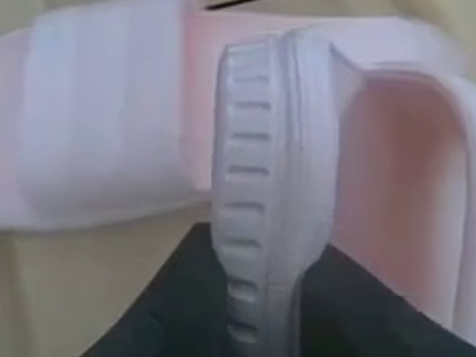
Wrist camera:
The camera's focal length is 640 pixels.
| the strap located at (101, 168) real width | 66 millimetres |
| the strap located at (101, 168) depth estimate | 249 millimetres |
